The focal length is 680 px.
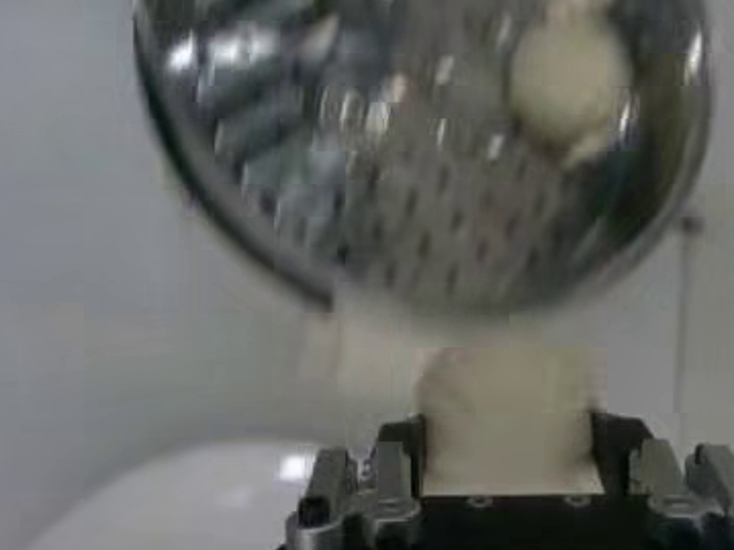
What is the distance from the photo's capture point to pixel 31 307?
460 mm

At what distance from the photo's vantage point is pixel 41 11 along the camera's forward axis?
19.07 inches

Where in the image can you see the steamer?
[418, 97]

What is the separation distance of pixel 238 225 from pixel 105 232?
0.570 ft

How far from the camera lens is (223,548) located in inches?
18.08

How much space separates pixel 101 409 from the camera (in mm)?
462

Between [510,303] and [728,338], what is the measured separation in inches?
15.14

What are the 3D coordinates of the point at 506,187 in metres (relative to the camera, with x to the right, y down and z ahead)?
(0.082, -0.051, 0.388)

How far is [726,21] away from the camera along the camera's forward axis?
621 millimetres

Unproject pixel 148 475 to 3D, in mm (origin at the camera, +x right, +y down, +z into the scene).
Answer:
(-131, 123, 438)

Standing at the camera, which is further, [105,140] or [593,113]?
[105,140]

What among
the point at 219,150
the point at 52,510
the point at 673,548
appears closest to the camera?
the point at 673,548

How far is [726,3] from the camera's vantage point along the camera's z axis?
0.621m

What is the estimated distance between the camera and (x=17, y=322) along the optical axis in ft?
1.501

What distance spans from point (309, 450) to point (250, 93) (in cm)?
24.0

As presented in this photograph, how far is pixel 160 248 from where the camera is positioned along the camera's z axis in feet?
1.585

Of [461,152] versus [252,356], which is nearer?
[461,152]

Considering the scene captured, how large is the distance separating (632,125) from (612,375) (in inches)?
9.75
